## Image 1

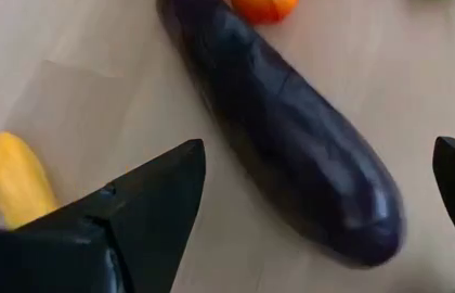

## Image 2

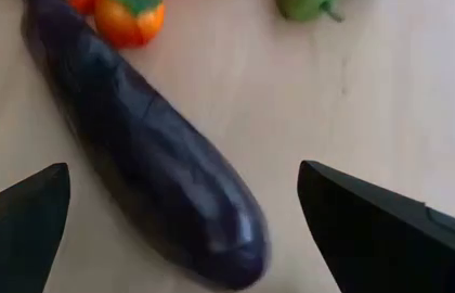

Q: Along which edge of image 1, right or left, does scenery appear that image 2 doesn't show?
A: left
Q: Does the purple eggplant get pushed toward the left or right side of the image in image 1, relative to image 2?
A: right
